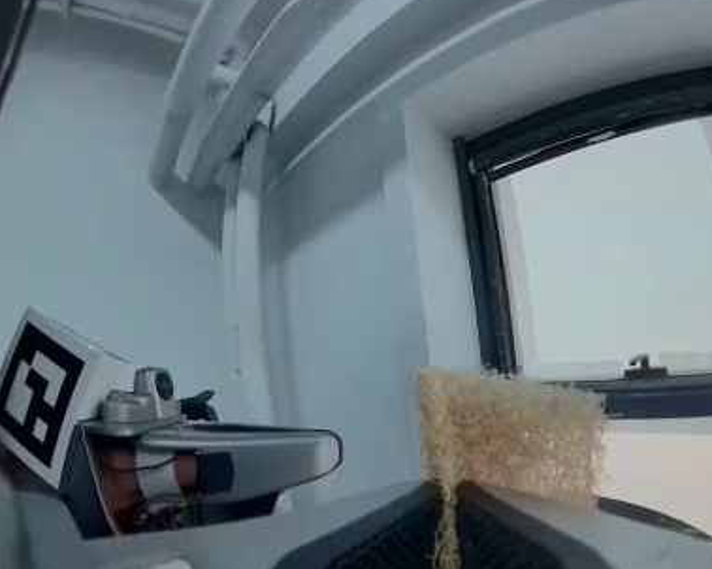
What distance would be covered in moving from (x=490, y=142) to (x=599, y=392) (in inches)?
34.09

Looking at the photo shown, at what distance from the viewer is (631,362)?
1.650 ft

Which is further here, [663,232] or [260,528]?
[663,232]

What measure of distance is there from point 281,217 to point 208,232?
40.4 cm

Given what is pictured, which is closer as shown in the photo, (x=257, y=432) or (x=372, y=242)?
(x=257, y=432)

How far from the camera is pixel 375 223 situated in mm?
830

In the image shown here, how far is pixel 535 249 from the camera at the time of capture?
0.772m

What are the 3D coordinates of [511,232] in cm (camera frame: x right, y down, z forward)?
(49.3, -18.8, 84.1)

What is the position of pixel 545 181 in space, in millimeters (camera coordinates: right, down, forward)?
(561, -351, 751)

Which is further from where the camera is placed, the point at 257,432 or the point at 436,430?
the point at 257,432

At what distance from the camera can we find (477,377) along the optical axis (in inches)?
3.73

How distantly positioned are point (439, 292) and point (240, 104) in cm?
94.9

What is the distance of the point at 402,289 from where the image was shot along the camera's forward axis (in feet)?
2.335

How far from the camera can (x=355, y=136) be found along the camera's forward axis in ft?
3.152

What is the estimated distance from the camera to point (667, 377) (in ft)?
1.324

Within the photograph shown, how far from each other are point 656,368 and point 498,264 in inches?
21.96

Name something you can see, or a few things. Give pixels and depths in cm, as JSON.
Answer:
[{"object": "sponge", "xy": [511, 434], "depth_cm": 7.9}]

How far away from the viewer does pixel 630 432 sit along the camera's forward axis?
45.7cm
